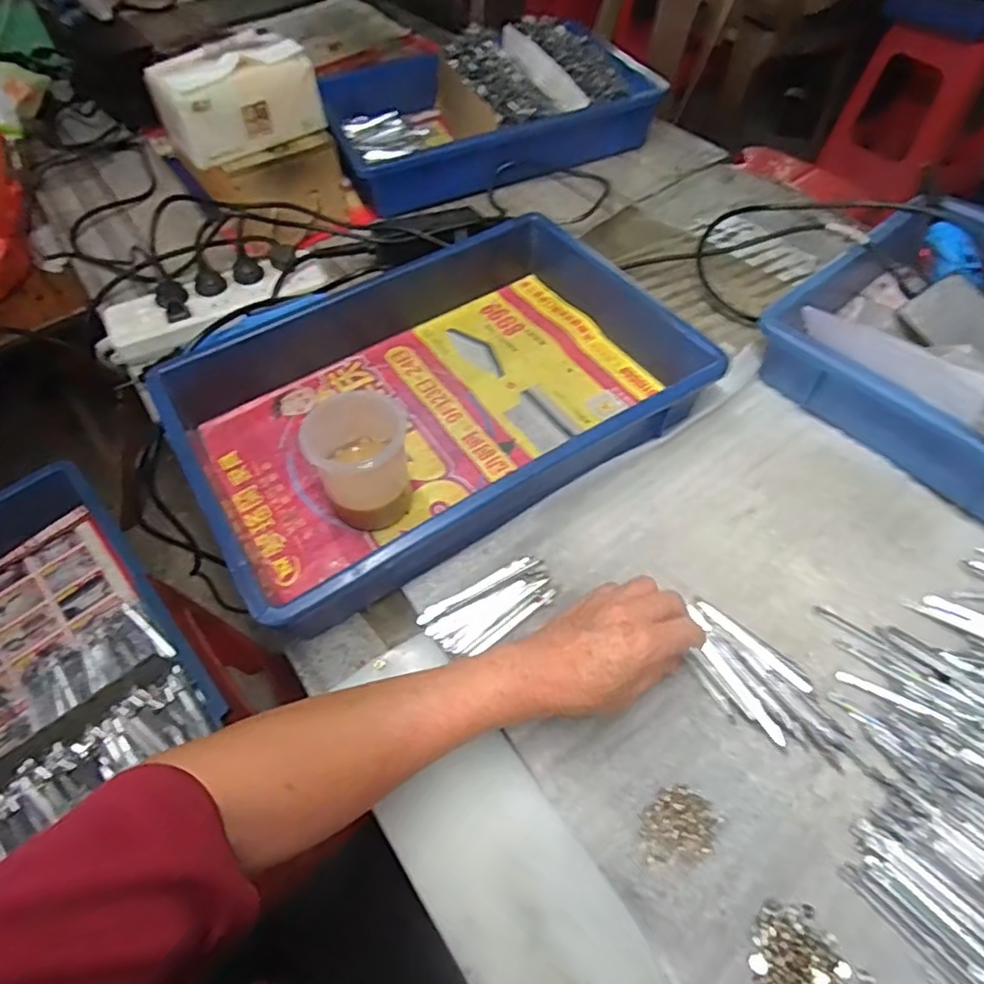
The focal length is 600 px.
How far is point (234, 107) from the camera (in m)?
0.635
